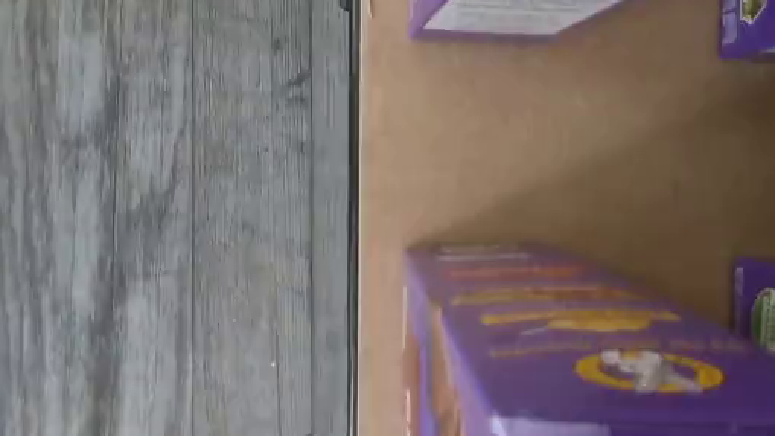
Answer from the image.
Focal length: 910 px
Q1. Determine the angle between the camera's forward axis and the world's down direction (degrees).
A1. 5 deg

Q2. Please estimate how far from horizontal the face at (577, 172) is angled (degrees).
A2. 0 deg

